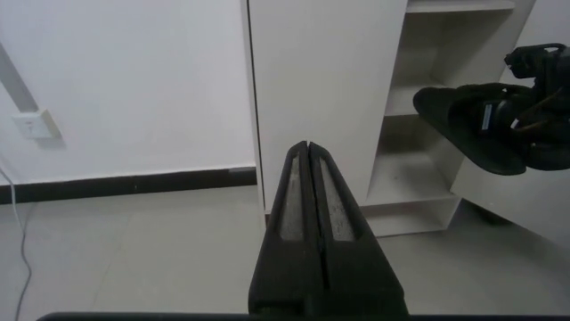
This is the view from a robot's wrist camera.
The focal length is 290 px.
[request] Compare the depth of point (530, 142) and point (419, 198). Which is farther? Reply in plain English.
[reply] The farther one is point (419, 198).
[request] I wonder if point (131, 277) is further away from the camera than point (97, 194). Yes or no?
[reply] No.
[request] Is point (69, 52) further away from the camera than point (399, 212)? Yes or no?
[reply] No.
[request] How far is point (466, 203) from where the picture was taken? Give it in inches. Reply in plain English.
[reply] The depth is 28.1 inches.
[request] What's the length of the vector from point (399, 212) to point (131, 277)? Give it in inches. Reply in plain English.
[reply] roughly 23.2 inches
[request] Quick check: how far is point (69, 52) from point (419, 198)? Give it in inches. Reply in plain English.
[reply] Roughly 29.2 inches in a straight line.
